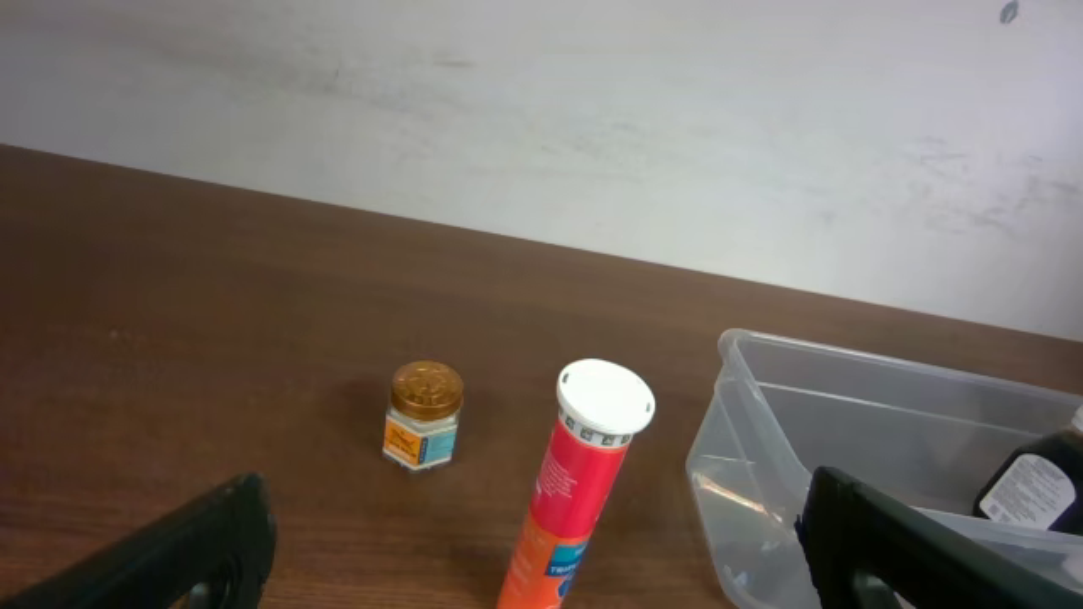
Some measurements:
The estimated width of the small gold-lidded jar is four centimetres.
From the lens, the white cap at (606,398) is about eighteen centimetres away.
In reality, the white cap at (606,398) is three centimetres wide.
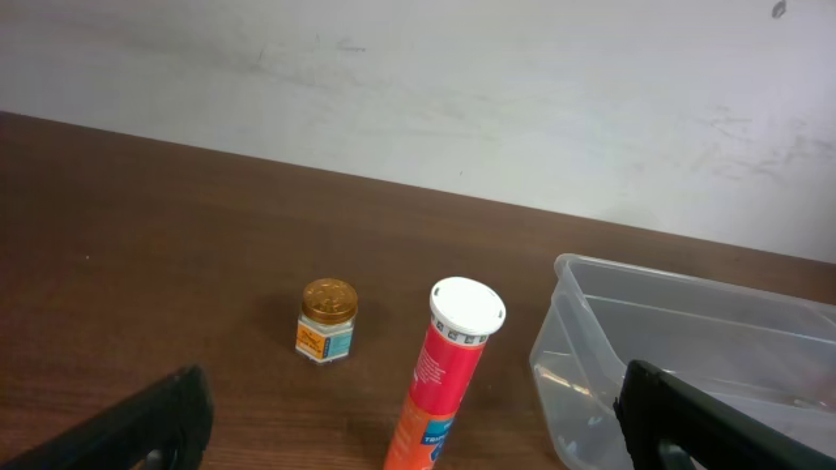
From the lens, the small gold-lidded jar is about thirty centimetres away.
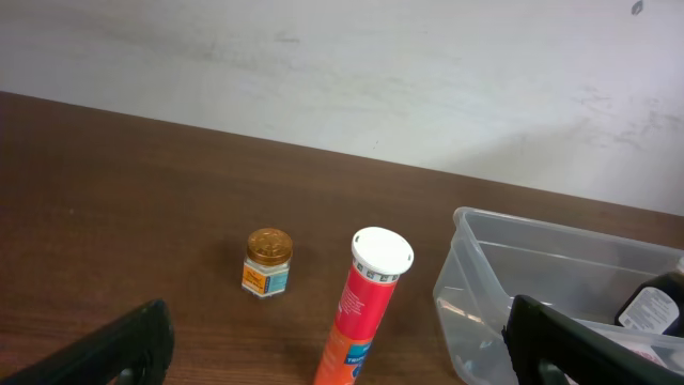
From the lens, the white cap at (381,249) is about eighteen centimetres away.
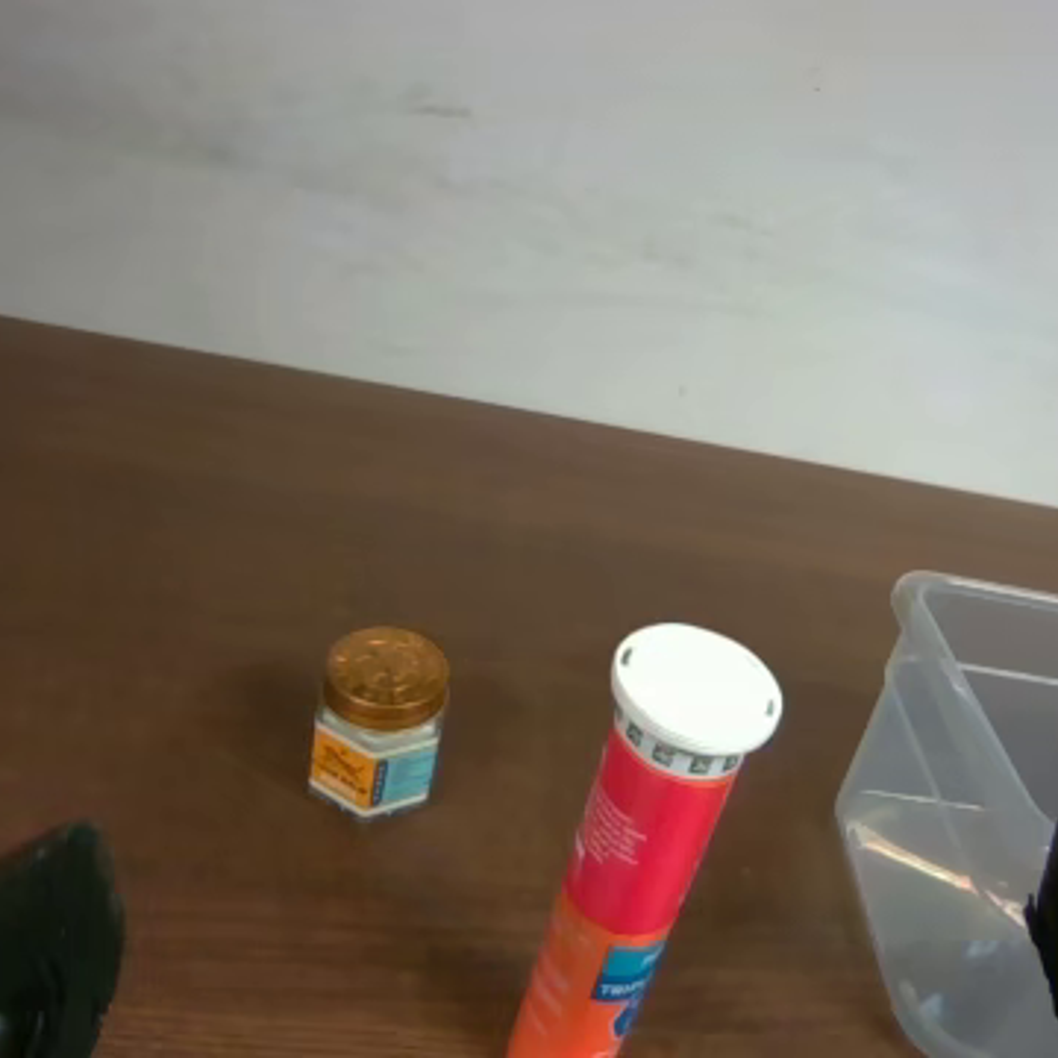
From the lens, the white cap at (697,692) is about eighteen centimetres away.
